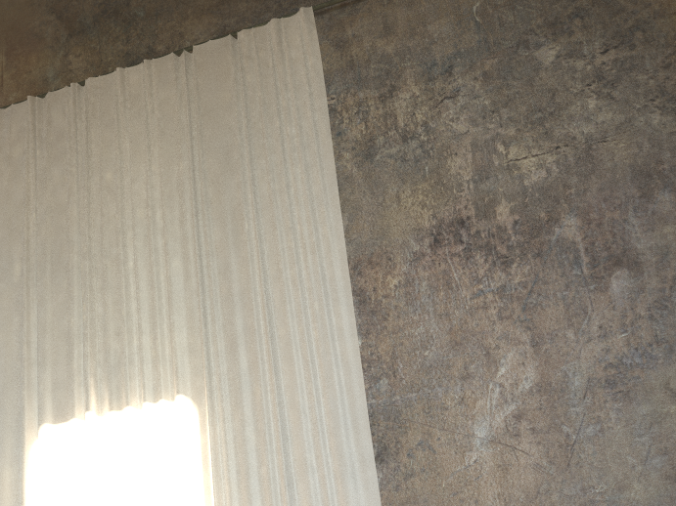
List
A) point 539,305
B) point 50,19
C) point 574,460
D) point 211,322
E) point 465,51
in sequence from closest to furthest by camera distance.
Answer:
1. point 574,460
2. point 539,305
3. point 211,322
4. point 465,51
5. point 50,19

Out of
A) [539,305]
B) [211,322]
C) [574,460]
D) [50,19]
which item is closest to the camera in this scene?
[574,460]

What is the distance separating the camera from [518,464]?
7528mm

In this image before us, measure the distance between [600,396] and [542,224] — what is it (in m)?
1.82

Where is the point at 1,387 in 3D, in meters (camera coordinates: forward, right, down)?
(9.37, -3.68, 1.47)

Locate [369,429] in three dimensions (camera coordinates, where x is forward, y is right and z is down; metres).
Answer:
(7.94, 0.29, 1.65)

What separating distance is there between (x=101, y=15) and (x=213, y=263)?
412cm

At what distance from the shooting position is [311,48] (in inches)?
394

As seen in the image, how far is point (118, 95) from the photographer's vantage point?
418 inches

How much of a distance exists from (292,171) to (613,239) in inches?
134

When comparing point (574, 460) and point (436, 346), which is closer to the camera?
point (574, 460)

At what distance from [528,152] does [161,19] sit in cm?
499

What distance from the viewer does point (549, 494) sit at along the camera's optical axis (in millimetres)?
7329

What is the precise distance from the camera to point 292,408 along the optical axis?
27.1 feet

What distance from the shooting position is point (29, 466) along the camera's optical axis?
29.1 feet

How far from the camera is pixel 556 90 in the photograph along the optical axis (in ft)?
29.6

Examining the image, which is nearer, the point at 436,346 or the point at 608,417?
the point at 608,417

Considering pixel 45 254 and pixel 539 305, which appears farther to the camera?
pixel 45 254

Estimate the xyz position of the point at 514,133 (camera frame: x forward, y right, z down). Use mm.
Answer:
(8975, 1782, -1188)

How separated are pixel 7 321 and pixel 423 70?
5352mm

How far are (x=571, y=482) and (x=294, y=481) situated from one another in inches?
101

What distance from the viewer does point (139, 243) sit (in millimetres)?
9602

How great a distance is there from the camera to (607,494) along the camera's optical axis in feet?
23.6
